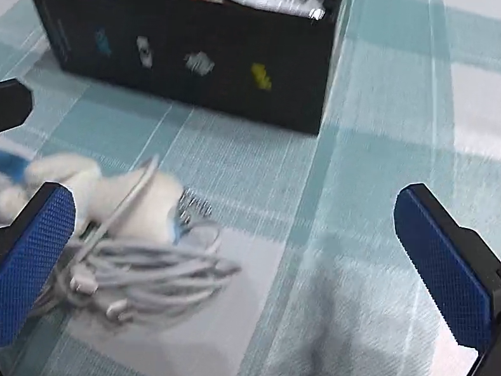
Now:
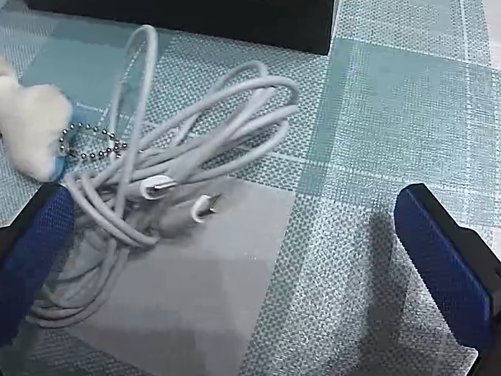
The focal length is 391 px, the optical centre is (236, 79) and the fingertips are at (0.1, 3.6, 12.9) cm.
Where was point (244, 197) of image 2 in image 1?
[243, 246]
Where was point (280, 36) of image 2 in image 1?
[279, 118]
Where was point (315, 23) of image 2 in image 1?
[308, 112]
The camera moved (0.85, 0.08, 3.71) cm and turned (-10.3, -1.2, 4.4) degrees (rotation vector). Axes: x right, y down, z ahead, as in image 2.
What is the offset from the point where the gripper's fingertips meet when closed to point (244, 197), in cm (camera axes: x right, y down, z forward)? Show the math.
Same point in image 1: (243, 246)
Lens distortion: too large to triangulate
Estimated depth ~ 13.4 cm
Right of the camera ~ 0.3 cm
Down from the camera ~ 4.2 cm
From the fingertips = (right, down, depth) - fingertips = (0.3, 4.2, 13.4) - (0.1, 3.6, 12.9) = (0.2, 0.6, 0.5) cm
Would the fingertips close on that exact spot? yes
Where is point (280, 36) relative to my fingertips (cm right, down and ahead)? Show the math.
Same point in image 1: (279, 118)
Lens distortion: small
Corrected for the turn = (279, 118) rotated by (10.3, 1.2, -4.4) degrees = (287, 44)
Shift in y = 44 - 36 = 8 px, too small to triangulate
Estimated depth ~ 16.5 cm
Right of the camera = (x - centre x) * depth / focal length = (280 - 236) * 16.5 / 391 = 1.9 cm
Down from the camera = (y - centre y) * depth / focal length = (36 - 79) * 16.5 / 391 = -1.8 cm
From the fingertips = (right, down, depth) - fingertips = (1.9, -1.8, 16.5) - (0.1, 3.6, 12.9) = (1.8, -5.4, 3.6) cm
Would the fingertips close on that exact spot? no
